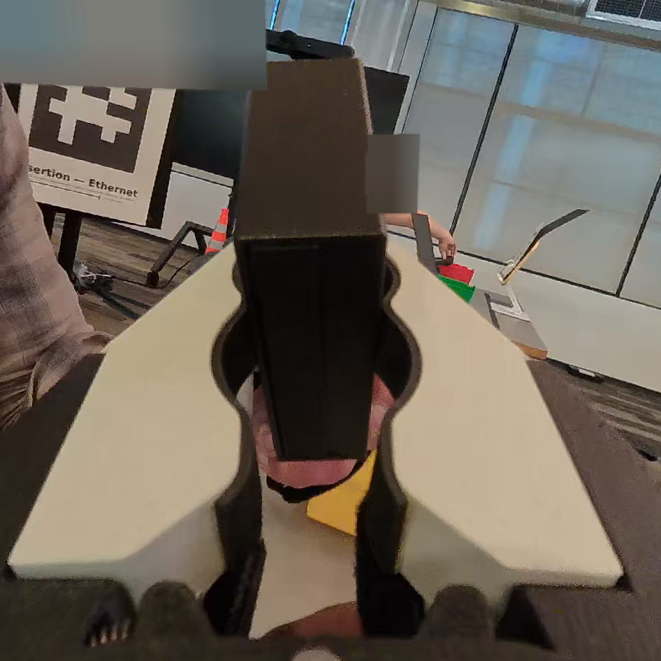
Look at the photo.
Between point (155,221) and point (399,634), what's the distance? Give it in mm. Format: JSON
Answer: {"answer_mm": 726}
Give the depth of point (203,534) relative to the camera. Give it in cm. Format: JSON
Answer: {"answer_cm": 7.0}
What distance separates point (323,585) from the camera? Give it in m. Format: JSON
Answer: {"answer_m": 0.482}
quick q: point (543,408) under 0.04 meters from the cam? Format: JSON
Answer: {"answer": false}
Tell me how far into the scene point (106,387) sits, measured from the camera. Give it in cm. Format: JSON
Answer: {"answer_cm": 8.6}
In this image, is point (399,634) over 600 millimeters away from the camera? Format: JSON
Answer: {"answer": false}
